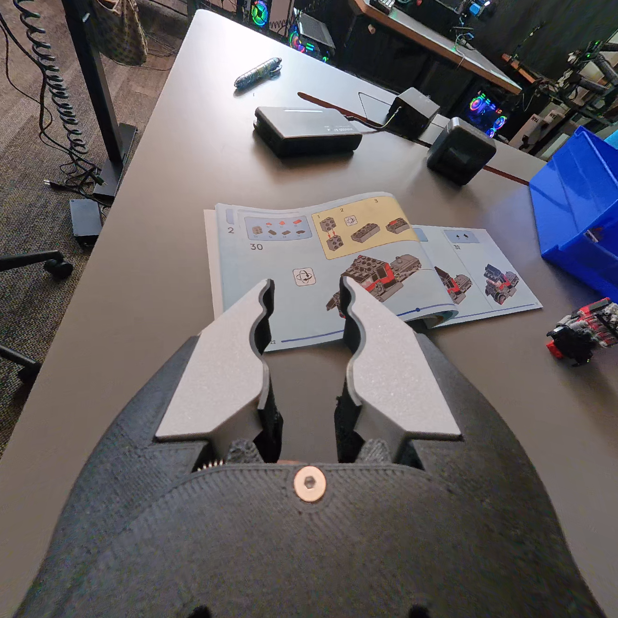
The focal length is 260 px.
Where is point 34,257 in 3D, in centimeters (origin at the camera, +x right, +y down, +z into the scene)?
(-87.1, -16.3, 82.3)

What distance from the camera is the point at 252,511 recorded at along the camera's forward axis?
47 millimetres

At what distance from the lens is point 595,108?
274.6 centimetres

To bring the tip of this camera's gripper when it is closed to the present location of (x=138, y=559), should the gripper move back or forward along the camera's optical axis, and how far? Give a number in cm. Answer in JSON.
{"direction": "back", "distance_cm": 11.1}

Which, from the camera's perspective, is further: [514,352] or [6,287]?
[6,287]

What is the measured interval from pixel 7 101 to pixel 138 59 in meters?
0.666

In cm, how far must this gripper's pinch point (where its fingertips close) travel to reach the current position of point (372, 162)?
27.9

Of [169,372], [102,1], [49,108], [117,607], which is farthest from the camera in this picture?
[49,108]

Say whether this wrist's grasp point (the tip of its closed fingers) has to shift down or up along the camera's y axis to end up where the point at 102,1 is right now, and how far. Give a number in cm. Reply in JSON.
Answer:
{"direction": "up", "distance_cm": 120.1}

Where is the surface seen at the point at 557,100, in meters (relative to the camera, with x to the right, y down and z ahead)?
(2.486, -2.087, 2.592)

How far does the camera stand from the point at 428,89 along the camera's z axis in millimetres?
3231

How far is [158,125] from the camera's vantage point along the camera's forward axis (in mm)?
238

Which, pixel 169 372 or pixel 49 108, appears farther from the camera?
pixel 49 108

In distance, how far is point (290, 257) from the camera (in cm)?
21.2

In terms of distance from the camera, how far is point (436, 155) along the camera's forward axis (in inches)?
15.17

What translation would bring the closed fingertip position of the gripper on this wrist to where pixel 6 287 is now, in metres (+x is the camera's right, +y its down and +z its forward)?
(-0.977, -0.054, 0.685)

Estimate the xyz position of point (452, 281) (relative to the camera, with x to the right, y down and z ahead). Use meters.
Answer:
(0.151, -0.029, 0.274)

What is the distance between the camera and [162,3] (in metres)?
2.265

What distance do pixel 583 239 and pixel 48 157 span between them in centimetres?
177.9

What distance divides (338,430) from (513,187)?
583 millimetres

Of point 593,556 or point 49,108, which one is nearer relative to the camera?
point 593,556

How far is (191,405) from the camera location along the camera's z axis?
69 mm

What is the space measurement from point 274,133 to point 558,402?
378mm

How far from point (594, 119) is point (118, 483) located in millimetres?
4608

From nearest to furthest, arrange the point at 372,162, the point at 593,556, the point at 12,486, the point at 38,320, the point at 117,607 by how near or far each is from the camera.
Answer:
the point at 117,607 < the point at 12,486 < the point at 593,556 < the point at 372,162 < the point at 38,320

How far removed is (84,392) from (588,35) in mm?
5368

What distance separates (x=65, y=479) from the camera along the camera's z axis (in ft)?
0.364
